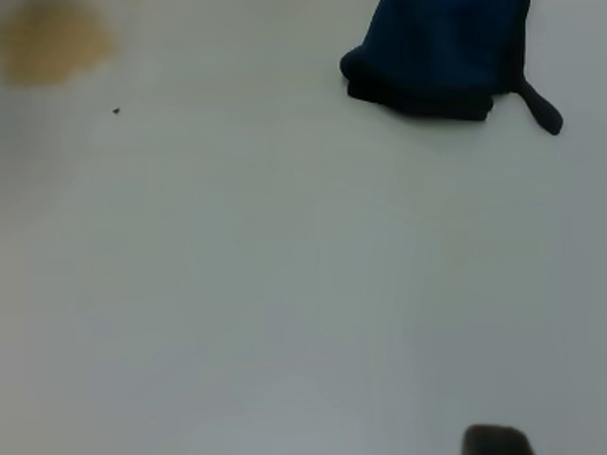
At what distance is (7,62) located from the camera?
0.621 meters

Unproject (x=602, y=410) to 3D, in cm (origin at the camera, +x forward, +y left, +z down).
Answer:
(49.1, -14.8, 9.1)

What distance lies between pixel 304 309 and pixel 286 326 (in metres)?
0.014

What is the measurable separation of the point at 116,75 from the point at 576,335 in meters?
0.313

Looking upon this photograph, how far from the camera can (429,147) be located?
0.578 m

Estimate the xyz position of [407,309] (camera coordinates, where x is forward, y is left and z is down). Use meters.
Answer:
(0.523, -0.055, 0.043)

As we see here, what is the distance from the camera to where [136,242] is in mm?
551

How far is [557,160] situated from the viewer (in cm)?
57.0

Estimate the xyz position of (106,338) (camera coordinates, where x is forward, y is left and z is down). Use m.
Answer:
(0.520, 0.102, 0.058)

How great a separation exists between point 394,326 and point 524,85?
18.1 centimetres

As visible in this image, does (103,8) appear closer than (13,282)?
No

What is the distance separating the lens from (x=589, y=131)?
1.904 ft

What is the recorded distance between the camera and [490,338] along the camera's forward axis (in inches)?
20.19

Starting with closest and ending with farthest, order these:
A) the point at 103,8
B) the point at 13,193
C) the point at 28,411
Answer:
1. the point at 28,411
2. the point at 13,193
3. the point at 103,8

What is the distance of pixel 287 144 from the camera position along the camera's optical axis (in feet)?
1.910

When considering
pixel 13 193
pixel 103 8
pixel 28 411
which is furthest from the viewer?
pixel 103 8

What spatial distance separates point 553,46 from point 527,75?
0.099 feet

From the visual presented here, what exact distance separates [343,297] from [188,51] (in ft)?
0.652

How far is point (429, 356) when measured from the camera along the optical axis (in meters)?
0.509

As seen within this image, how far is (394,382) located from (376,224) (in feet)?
0.310

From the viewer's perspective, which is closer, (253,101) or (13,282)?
(13,282)

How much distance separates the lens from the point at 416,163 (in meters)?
0.572

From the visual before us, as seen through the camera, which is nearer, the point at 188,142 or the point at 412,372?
the point at 412,372
